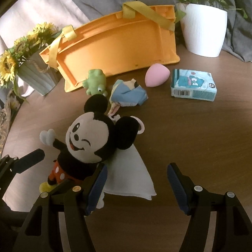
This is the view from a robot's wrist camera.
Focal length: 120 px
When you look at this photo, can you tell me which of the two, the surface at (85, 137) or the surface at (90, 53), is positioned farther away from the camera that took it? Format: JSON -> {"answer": "surface at (90, 53)"}
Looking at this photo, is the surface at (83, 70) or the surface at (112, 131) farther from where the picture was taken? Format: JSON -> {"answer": "surface at (83, 70)"}
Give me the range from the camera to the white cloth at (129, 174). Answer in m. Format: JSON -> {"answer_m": 0.111}
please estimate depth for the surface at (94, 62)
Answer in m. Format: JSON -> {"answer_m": 0.223}
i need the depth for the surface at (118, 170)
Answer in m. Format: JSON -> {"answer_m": 0.116}
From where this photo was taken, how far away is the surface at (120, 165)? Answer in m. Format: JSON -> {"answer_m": 0.118}
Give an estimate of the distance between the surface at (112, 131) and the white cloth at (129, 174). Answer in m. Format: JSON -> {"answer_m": 0.046}
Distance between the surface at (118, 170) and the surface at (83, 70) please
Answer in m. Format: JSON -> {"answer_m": 0.228}
